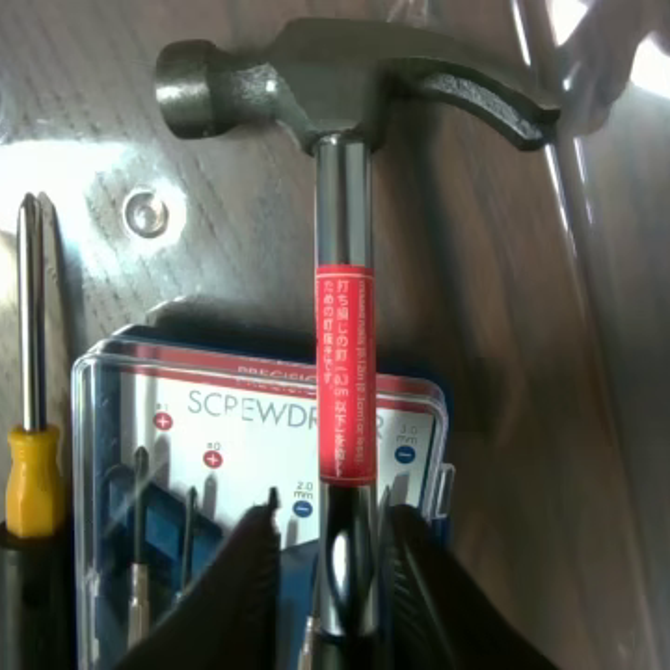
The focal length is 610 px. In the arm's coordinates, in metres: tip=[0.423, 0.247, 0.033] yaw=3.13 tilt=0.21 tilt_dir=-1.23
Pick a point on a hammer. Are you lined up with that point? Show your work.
Hammer: pixel (321, 84)
Going straight down, the gripper lands at: (328, 554)
Offset right in the picture ≈ -0.003 m
Offset up in the picture ≈ 0.072 m
Picture right, in the arm's axes = (cos(yaw), sin(yaw)) = (cos(3.13), sin(3.13)) = (-1.000, 0.012)
Picture up, in the arm's axes = (-sin(yaw), cos(yaw)) = (-0.012, -1.000)
Move = offset right × picture right + offset up × picture up = -0.003 × (-1.000, 0.012) + 0.072 × (-0.012, -1.000) = (0.002, -0.072) m
New position = tip + move = (0.423, 0.247) + (0.002, -0.072) = (0.425, 0.175) m
Distance to move = √(0.002² + (-0.072)²) = 0.072 m
Lined up (within 0.02 m)? 0.072 ≥ 0.02, so no
